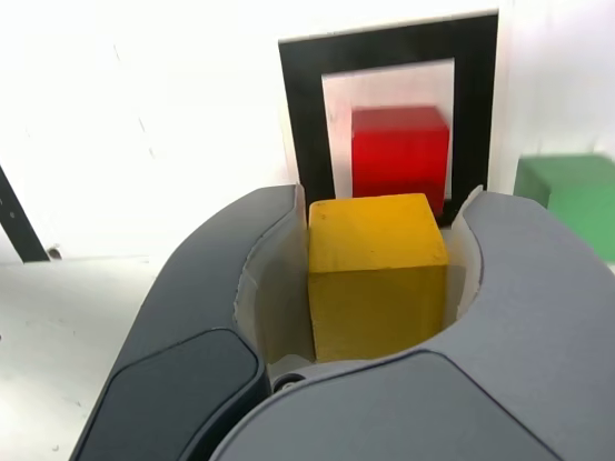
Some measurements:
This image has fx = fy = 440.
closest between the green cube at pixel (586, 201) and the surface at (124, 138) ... the green cube at pixel (586, 201)
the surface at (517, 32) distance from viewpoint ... 191 millimeters
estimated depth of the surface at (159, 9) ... 199 millimeters
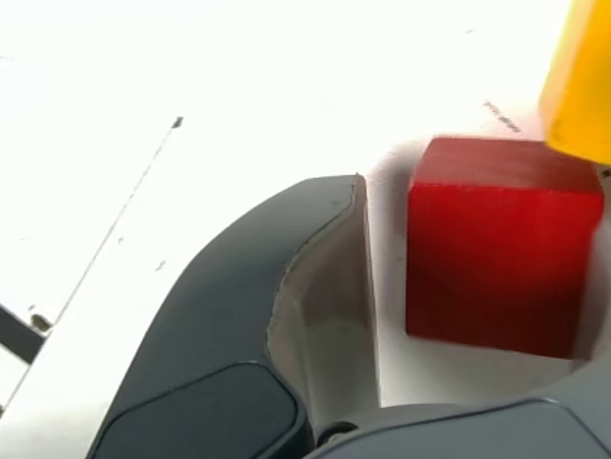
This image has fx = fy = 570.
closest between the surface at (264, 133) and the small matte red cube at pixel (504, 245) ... the small matte red cube at pixel (504, 245)
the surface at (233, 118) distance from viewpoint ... 172 millimeters
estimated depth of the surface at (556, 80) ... 118 millimeters
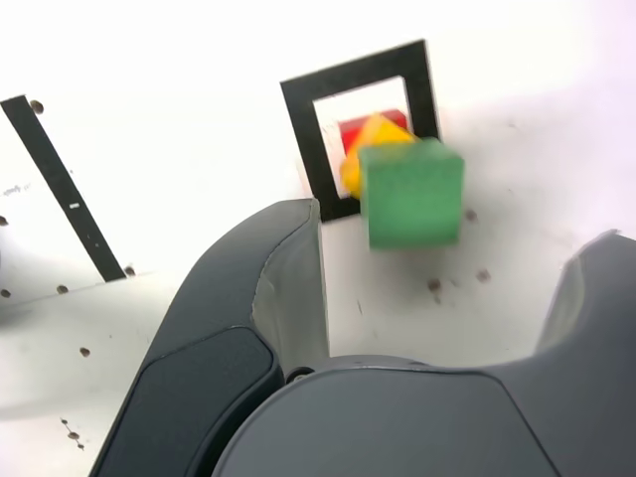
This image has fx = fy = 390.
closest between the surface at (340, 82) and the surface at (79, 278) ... the surface at (340, 82)
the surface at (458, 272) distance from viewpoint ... 315 millimeters
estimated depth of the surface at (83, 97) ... 265 millimeters
